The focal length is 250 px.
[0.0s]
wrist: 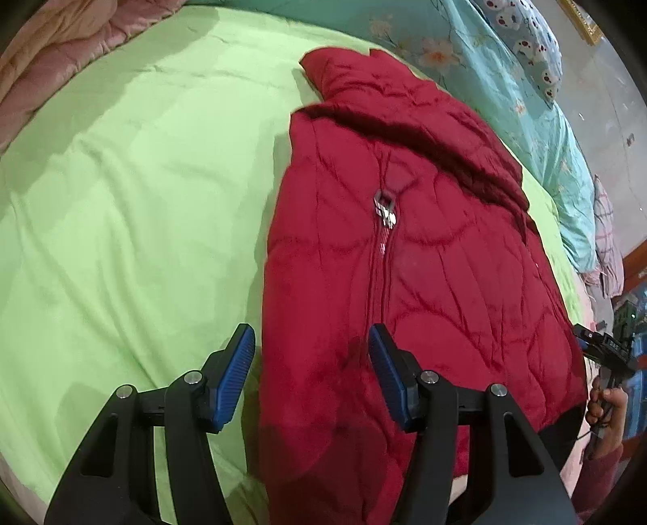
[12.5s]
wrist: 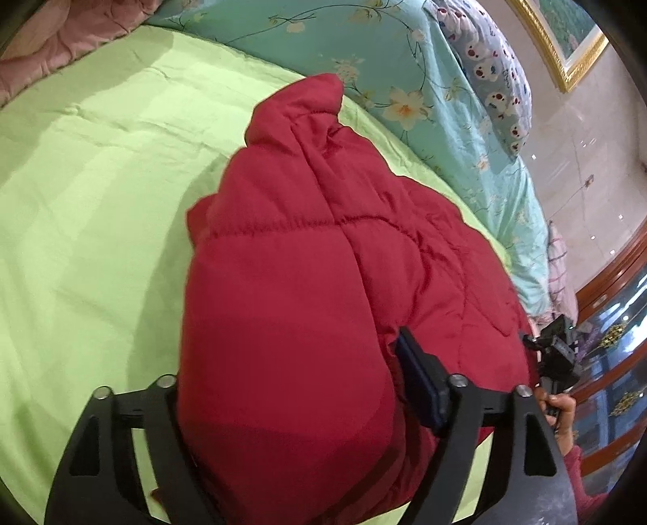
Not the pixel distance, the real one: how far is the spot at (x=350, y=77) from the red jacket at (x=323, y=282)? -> Roughly 48.4 centimeters.
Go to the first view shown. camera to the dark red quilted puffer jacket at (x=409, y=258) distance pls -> Roughly 17.2 centimeters.
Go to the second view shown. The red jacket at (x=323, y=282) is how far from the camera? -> Roughly 9.1 centimeters.
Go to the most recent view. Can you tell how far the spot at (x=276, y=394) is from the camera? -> Roughly 6.5 centimeters.
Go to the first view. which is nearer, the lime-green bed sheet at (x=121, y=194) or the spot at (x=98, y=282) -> The spot at (x=98, y=282).
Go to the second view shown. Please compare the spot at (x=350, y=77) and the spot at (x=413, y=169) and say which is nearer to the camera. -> The spot at (x=350, y=77).
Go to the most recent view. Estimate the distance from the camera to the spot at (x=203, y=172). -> Roughly 20.0 centimeters.
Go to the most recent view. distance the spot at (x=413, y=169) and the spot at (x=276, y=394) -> Roughly 59.9 centimeters.
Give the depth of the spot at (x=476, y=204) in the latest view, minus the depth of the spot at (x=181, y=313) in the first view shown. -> 54.0 centimeters.
